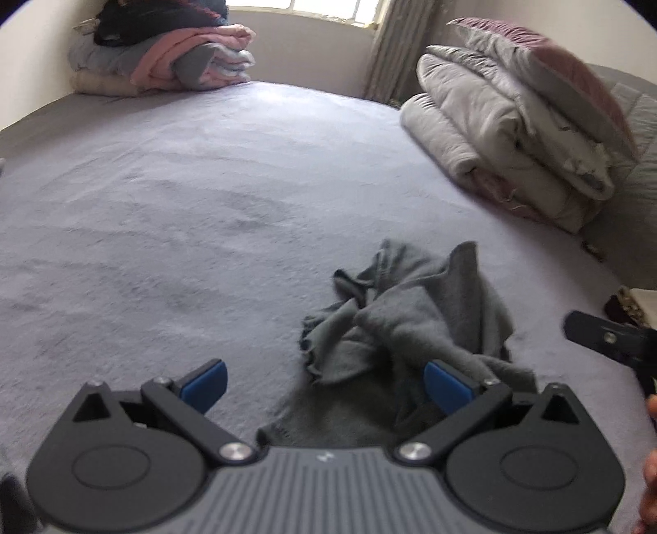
I need to know which is nearer the camera, point (x=81, y=201) or point (x=97, y=344).
Answer:
Point (x=97, y=344)
From the camera, how far is point (x=284, y=192) (centimetres)?
Answer:
Approximately 41.7 cm
Can you see the bed?
Answer:
Yep
